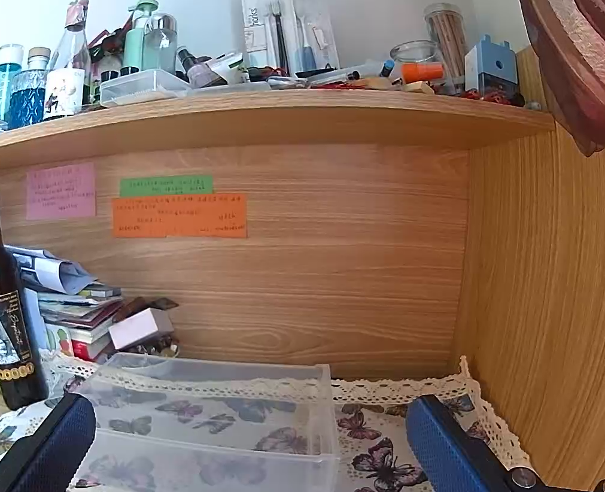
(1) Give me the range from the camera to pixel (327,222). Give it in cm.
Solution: around 50.9 centimetres
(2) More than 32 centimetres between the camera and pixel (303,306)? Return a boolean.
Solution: true
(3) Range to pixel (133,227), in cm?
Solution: around 50.8 centimetres
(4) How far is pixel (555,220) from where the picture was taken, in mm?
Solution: around 288 millimetres
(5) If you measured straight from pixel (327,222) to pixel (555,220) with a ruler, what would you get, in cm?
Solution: around 30.1 centimetres
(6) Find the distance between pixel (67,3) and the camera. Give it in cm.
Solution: around 45.3 centimetres
